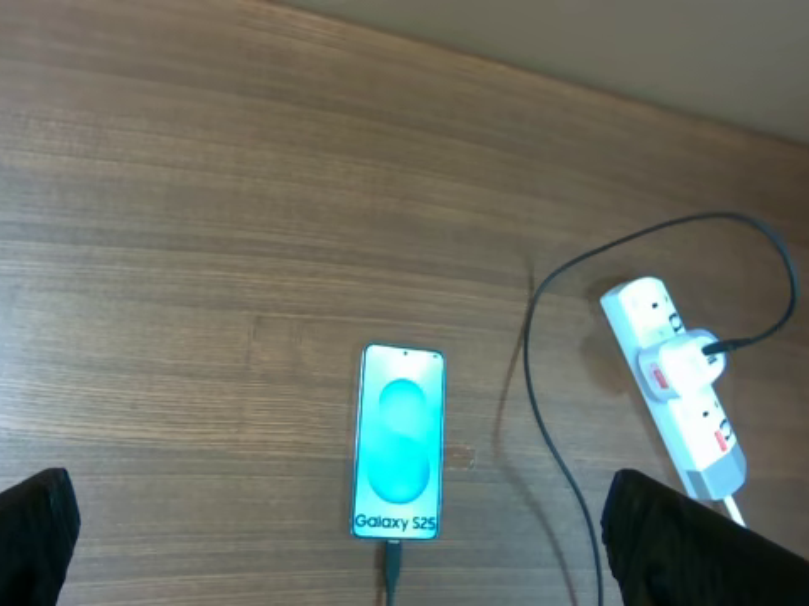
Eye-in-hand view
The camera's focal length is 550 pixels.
Operator: How far are the pincers' tips from the phone at [403, 372]? Reply in plain English.
Robot: About 345 mm straight-line.
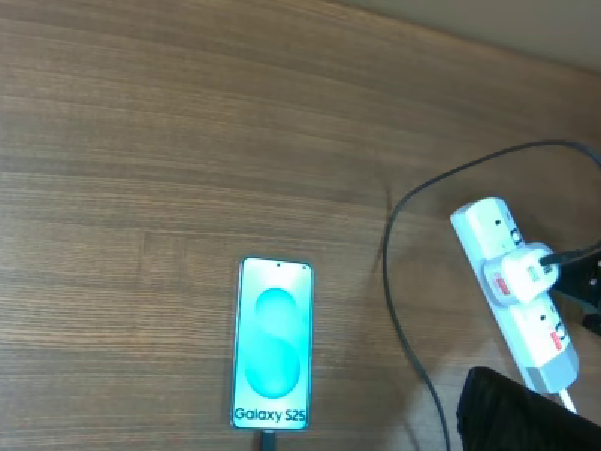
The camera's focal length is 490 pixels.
Operator: How far are the pincers' tips from the phone at [275, 293]? Reply in plain English.
Robot: About 344 mm straight-line.
